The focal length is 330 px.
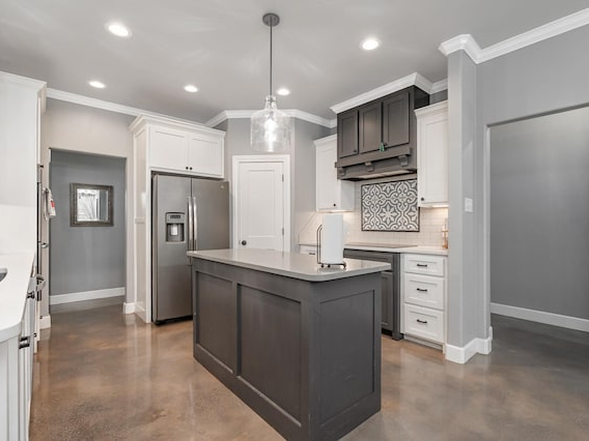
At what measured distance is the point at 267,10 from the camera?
247 centimetres

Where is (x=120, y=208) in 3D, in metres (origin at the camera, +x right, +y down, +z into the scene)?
(-2.82, -0.19, 5.42)

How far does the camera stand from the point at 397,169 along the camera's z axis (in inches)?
146

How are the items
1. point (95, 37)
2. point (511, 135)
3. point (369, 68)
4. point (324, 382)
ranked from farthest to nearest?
1. point (511, 135)
2. point (369, 68)
3. point (95, 37)
4. point (324, 382)

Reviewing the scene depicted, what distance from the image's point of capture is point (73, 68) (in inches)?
132

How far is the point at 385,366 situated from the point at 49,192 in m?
3.78

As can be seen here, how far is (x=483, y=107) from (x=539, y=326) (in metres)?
2.62

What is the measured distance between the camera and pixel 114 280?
17.6 ft

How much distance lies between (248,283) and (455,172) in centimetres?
205

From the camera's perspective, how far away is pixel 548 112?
104 inches

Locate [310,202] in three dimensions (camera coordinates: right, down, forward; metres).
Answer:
(0.24, -0.27, 4.83)

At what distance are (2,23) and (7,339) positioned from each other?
2.98 m

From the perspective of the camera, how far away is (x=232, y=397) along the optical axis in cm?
229

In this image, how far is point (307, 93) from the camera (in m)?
4.03

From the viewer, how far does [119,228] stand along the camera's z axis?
5396 mm

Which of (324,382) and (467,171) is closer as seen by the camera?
(324,382)

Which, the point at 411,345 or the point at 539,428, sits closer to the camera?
the point at 539,428

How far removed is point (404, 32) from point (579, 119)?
2.46m

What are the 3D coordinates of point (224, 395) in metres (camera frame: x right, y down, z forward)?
(-0.49, 1.22, 2.31)

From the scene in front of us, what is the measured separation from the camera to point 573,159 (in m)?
3.66

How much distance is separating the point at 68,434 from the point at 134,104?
12.2 feet

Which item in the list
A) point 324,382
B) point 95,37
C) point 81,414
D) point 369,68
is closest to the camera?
point 324,382

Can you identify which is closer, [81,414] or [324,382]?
[324,382]
